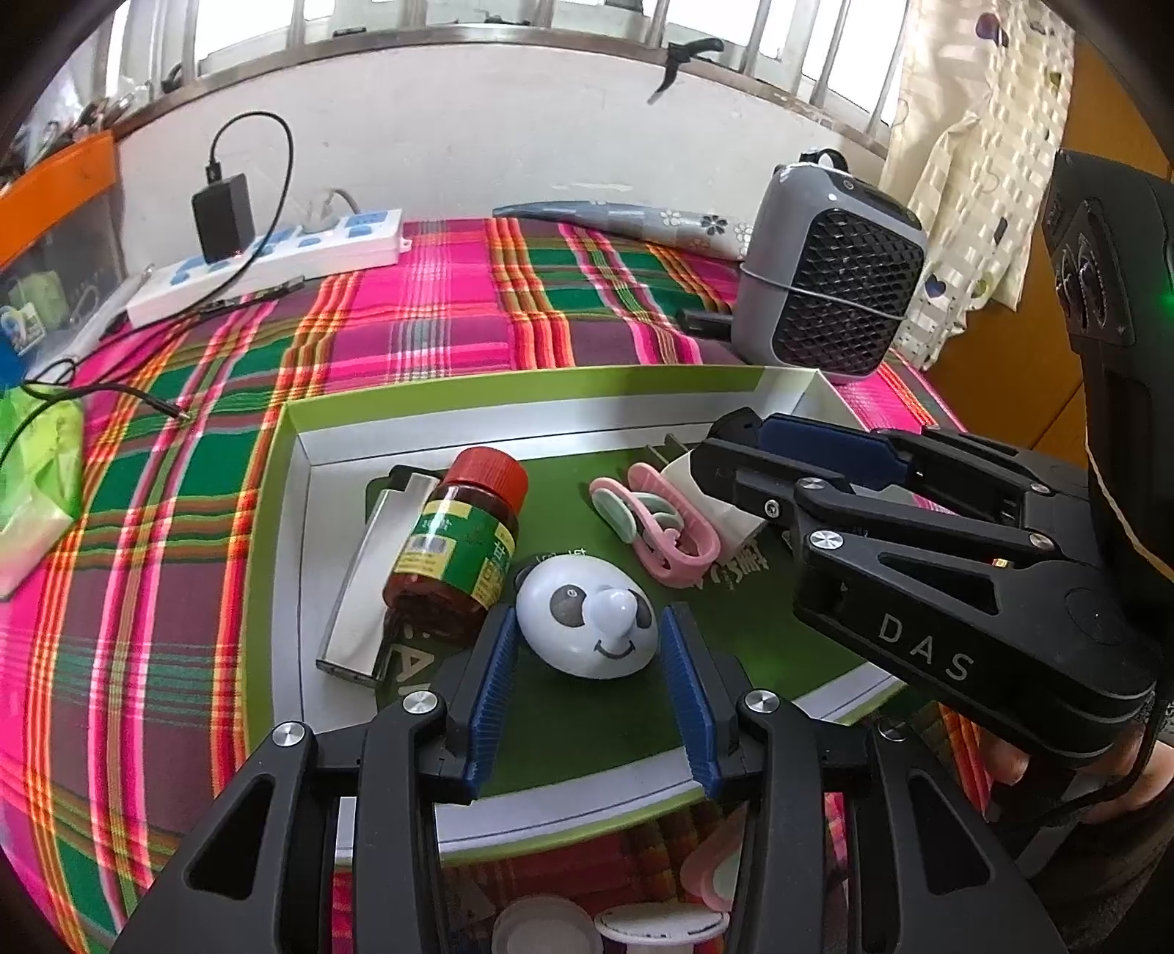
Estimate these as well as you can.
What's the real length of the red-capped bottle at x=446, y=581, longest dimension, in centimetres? 6.1 centimetres
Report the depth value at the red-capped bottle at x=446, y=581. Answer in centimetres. 11.1 centimetres
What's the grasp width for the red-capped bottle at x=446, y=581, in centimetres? 2.9 centimetres
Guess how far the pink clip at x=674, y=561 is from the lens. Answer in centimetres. 14.2 centimetres
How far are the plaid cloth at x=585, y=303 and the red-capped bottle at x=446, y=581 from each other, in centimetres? 22.2 centimetres
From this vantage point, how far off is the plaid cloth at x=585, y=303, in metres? 0.273 metres
